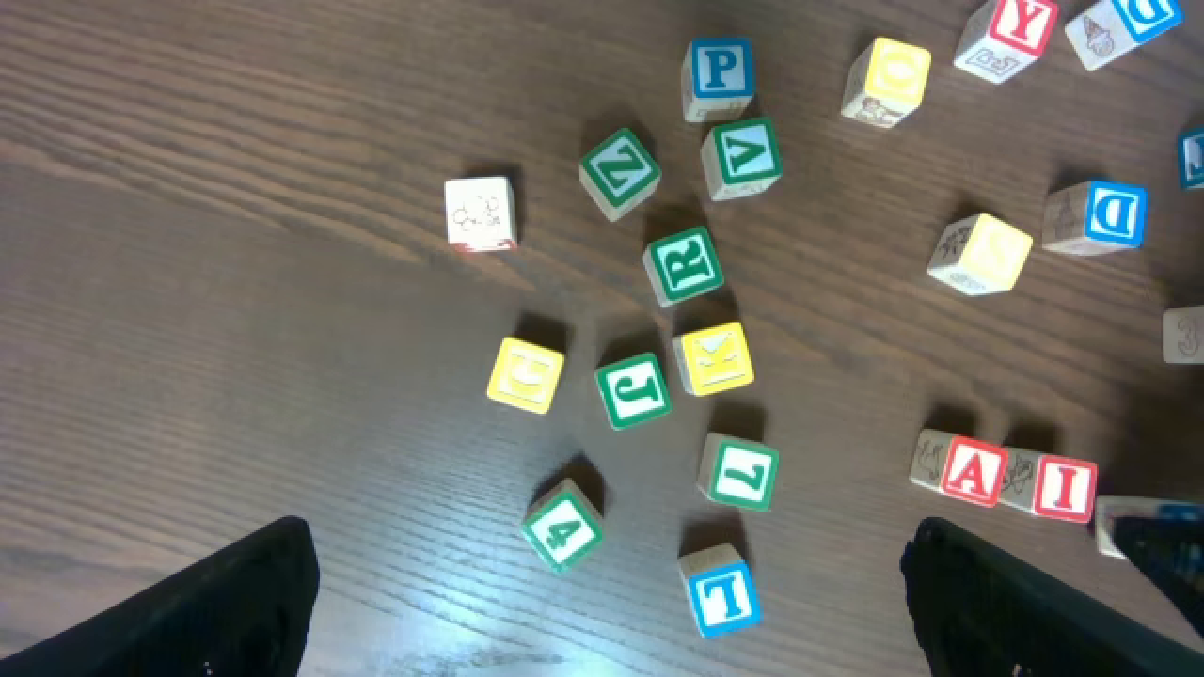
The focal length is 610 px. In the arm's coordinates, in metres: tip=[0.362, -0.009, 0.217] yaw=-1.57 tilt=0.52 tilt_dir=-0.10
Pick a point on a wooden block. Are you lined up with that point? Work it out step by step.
Wooden block: at (621, 170)
Going straight down, the gripper lands at: (578, 429)
Offset right in the picture ≈ 0.019 m
Offset up in the picture ≈ 0.127 m
Picture right, in the arm's axes = (cos(yaw), sin(yaw)) = (cos(-1.57), sin(-1.57)) = (0.001, -1.000)
Picture up, in the arm's axes = (-sin(yaw), cos(yaw)) = (1.000, 0.001)
Move = offset right * picture right + offset up * picture up = 0.019 * (0.001, -1.000) + 0.127 * (1.000, 0.001) = (0.127, -0.019) m
Target = tip + move = (0.362, -0.009) + (0.127, -0.019) = (0.489, -0.028) m
Distance to move = sqrt(0.127^2 + (-0.019)^2) = 0.128 m
Lined up (within 0.02 m)? 0.128 >= 0.02, so no
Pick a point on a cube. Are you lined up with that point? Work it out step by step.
Cube: at (888, 74)
Going straight down, the gripper lands at: (578, 429)
Offset right in the picture ≈ 0.150 m
Offset up in the picture ≈ 0.178 m
Picture right, in the arm's axes = (cos(yaw), sin(yaw)) = (cos(-1.57), sin(-1.57)) = (0.001, -1.000)
Picture up, in the arm's axes = (-sin(yaw), cos(yaw)) = (1.000, 0.001)
Move = offset right * picture right + offset up * picture up = 0.150 * (0.001, -1.000) + 0.178 * (1.000, 0.001) = (0.178, -0.150) m
Target = tip + move = (0.362, -0.009) + (0.178, -0.150) = (0.540, -0.159) m
Distance to move = sqrt(0.178^2 + (-0.150)^2) = 0.233 m
Lined up (within 0.02 m)? 0.233 >= 0.02, so no
